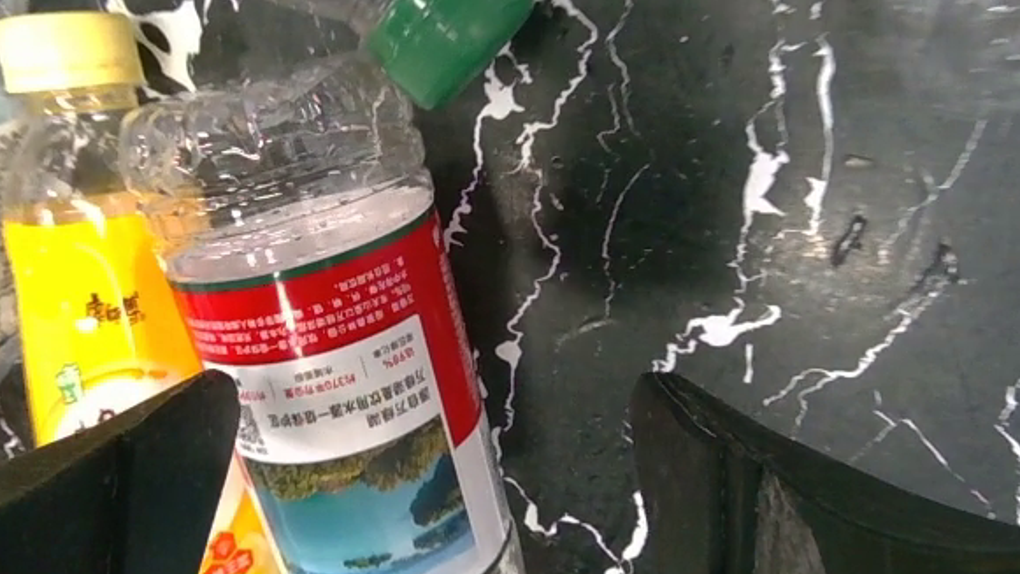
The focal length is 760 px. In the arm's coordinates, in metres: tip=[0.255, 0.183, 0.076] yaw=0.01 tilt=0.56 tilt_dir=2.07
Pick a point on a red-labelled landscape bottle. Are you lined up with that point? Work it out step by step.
Red-labelled landscape bottle: at (343, 397)
Going straight down, the gripper lands at: (468, 329)
Error right in the picture ≈ -0.020 m
Error up in the picture ≈ -0.007 m
Picture right, in the arm's axes = (cos(yaw), sin(yaw)) = (cos(0.01), sin(0.01)) = (1.000, 0.010)
Picture up, in the arm's axes = (-sin(yaw), cos(yaw)) = (-0.010, 1.000)
Move = error right · picture right + error up · picture up = -0.020 · (1.000, 0.010) + (-0.007) · (-0.010, 1.000) = (-0.020, -0.007) m
Goal = tip + move = (0.255, 0.183) + (-0.020, -0.007) = (0.235, 0.176) m
Length of the move = √((-0.020)² + (-0.007)²) = 0.021 m
Lined up (within 0.02 m)? 0.021 ≥ 0.02, so no
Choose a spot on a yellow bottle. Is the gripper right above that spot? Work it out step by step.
Yellow bottle: at (97, 309)
Going straight down, the gripper lands at: (468, 329)
Error right in the picture ≈ -0.085 m
Error up in the picture ≈ 0.002 m
Picture right, in the arm's axes = (cos(yaw), sin(yaw)) = (cos(0.01), sin(0.01)) = (1.000, 0.010)
Picture up, in the arm's axes = (-sin(yaw), cos(yaw)) = (-0.010, 1.000)
Move = error right · picture right + error up · picture up = -0.085 · (1.000, 0.010) + 0.002 · (-0.010, 1.000) = (-0.085, 0.001) m
Goal = tip + move = (0.255, 0.183) + (-0.085, 0.001) = (0.170, 0.184) m
Length of the move = √((-0.085)² + 0.001²) = 0.085 m
Lined up (within 0.02 m)? 0.085 ≥ 0.02, so no
